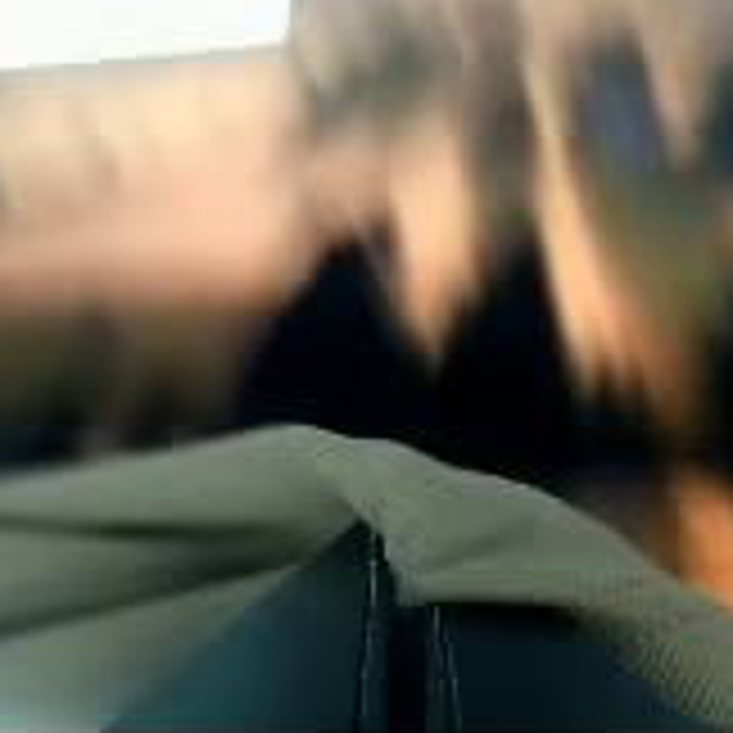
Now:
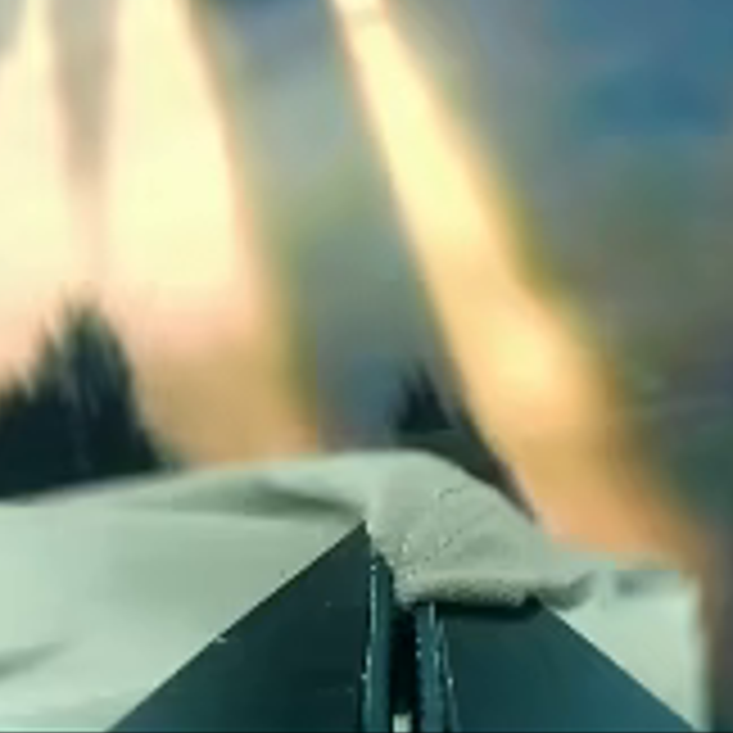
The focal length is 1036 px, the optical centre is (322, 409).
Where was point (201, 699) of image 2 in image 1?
on the gripper
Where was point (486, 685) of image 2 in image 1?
on the gripper
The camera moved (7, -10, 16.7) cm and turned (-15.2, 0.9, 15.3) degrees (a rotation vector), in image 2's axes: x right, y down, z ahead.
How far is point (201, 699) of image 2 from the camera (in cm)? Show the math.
Same point in image 1: it moves with the camera, so can't triangulate
Depth by eye ~ 10.8 cm
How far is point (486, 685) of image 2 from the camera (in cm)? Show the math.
Same point in image 1: it moves with the camera, so can't triangulate
Depth by eye ~ 11.3 cm
